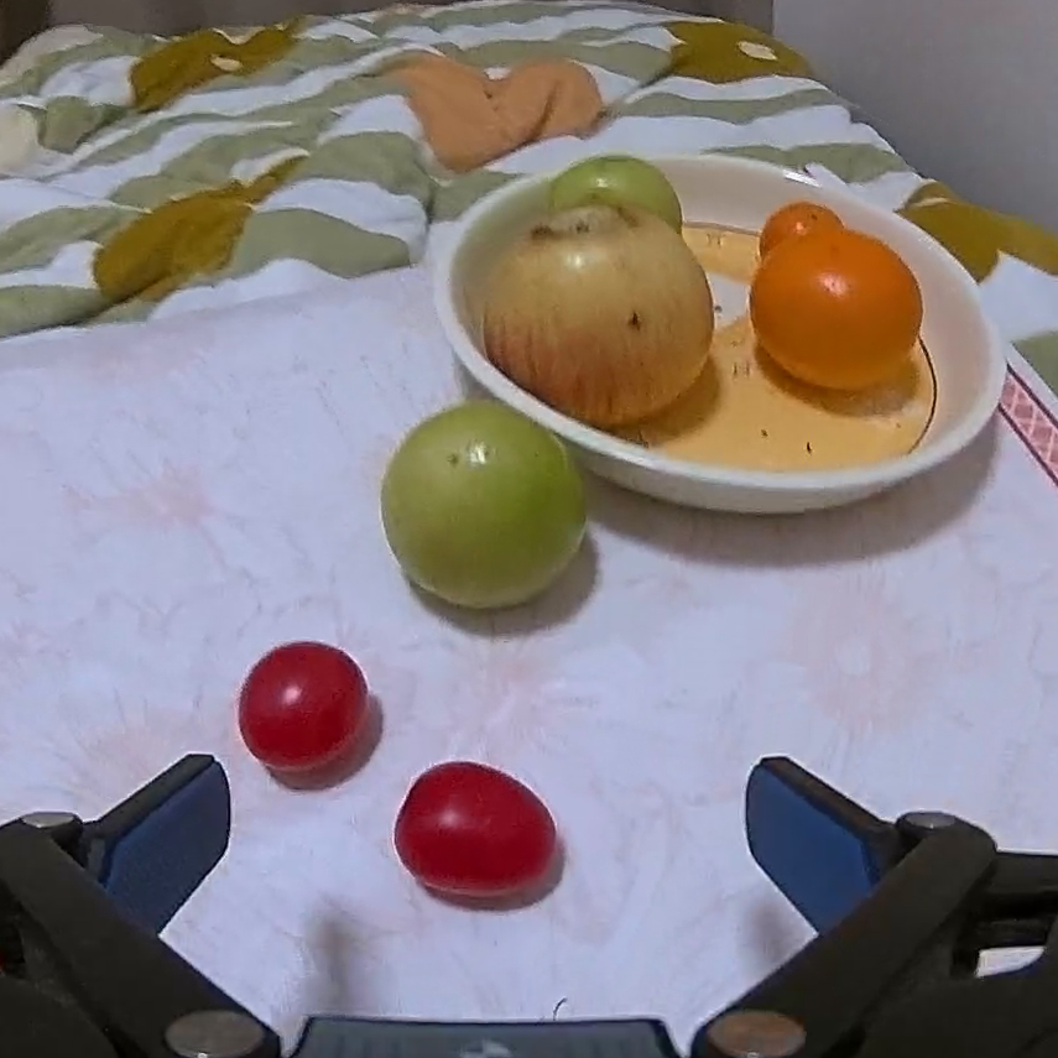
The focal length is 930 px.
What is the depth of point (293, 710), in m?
0.213
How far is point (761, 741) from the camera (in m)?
0.226
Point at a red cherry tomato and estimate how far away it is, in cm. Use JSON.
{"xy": [477, 829], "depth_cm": 19.3}
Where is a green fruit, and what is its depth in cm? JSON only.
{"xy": [483, 507], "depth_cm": 22.9}
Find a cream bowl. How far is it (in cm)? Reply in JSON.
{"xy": [965, 408], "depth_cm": 26.7}
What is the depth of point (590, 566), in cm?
26.5
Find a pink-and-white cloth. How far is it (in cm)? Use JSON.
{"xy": [99, 483], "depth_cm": 29.4}
